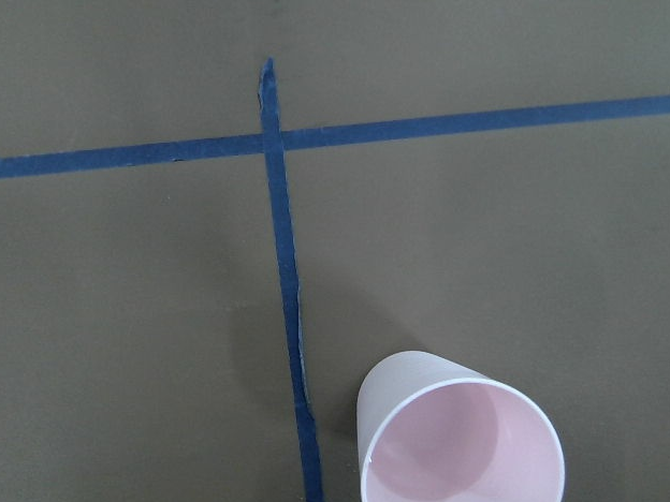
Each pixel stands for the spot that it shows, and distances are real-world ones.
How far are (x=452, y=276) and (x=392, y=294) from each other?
3.3 centimetres

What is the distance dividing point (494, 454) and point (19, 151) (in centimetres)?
27.0

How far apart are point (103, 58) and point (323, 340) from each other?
177 mm

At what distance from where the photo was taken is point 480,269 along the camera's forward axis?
26.4cm

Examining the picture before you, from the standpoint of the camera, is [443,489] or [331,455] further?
[331,455]

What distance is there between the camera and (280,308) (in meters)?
0.256

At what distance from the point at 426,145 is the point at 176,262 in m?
0.141

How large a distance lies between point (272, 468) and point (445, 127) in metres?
0.199

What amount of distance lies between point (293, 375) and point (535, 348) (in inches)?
5.12

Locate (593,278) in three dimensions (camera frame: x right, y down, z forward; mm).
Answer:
(139, 15, 270)

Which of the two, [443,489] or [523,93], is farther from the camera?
[523,93]

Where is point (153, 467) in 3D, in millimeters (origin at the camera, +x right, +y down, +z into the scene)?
(-93, 110, 254)

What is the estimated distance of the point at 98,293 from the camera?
248 mm

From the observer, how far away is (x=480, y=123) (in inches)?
10.27

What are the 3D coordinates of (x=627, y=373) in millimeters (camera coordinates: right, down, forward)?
(161, 68, 274)

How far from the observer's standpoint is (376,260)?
0.259 meters

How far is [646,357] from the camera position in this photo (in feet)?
0.901

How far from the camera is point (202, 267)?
251 mm

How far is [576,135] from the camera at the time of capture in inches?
10.47

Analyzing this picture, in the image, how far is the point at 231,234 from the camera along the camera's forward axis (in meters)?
0.252
